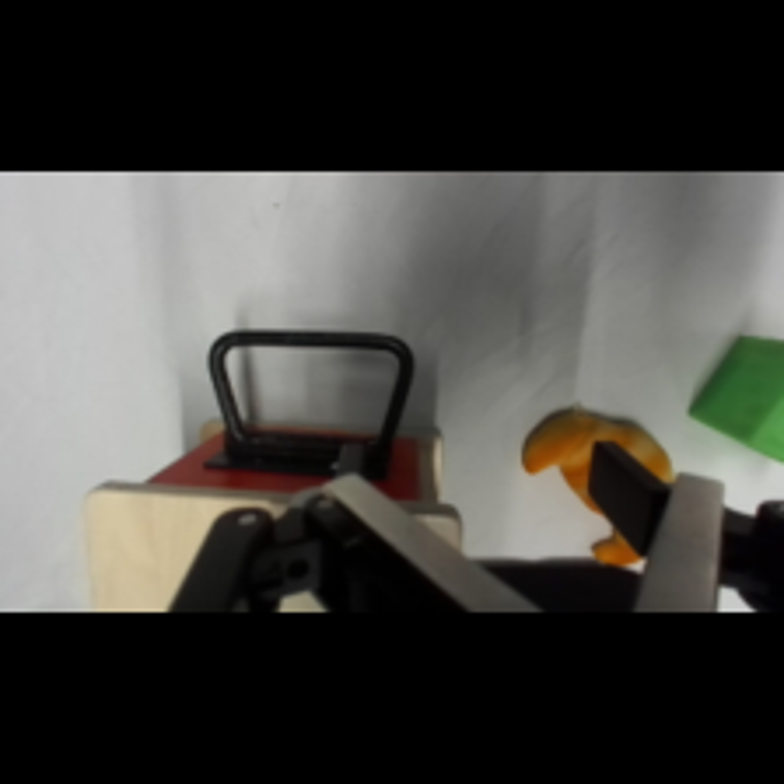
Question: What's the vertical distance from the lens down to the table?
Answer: Roughly 10.2 in.

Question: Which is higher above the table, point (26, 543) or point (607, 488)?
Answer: Point (607, 488).

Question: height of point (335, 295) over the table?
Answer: Roughly 0.0 in.

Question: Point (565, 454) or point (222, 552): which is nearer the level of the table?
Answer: Point (565, 454).

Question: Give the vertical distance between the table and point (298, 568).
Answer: Roughly 6.6 in.

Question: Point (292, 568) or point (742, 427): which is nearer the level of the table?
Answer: Point (742, 427).

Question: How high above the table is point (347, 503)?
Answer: Roughly 6.6 in.

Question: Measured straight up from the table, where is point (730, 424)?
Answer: Roughly 1.3 in.

